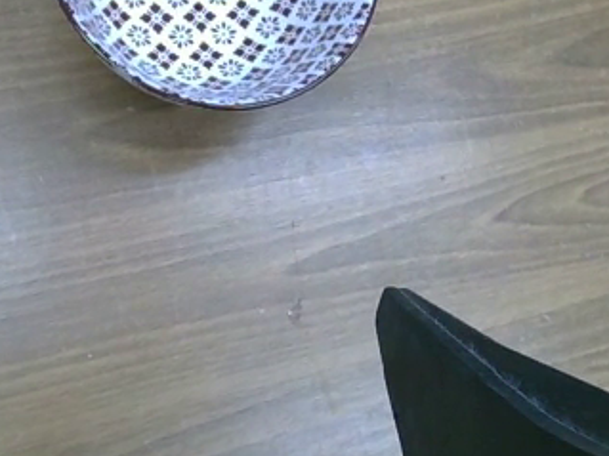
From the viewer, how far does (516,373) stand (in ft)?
0.337

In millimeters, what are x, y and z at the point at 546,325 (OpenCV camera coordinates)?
(103, 42, 342)

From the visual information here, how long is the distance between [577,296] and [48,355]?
22.9cm

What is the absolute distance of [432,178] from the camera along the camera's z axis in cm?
33.2

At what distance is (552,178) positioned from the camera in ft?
1.158

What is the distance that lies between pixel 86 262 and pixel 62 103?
62 mm

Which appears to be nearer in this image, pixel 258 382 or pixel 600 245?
pixel 258 382

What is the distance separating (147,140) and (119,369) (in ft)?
0.293

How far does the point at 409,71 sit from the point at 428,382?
9.15 inches

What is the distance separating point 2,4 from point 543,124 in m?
0.241

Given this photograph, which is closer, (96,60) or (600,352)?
(96,60)

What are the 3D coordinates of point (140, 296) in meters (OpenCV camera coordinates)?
(-0.063, 0.026, 0.281)

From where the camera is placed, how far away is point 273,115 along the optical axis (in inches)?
12.19

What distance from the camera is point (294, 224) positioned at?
0.307 m

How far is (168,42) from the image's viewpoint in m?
0.286

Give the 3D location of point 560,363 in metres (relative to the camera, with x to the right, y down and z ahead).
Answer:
(0.109, 0.058, 0.342)

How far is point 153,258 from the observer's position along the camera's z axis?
28.5 cm

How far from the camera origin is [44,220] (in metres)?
0.272

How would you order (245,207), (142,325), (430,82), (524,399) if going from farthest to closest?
(430,82) → (245,207) → (142,325) → (524,399)

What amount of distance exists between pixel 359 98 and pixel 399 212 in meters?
0.052

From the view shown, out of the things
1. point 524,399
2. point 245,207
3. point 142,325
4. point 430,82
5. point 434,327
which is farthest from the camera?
point 430,82

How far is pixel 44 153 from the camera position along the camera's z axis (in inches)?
10.82
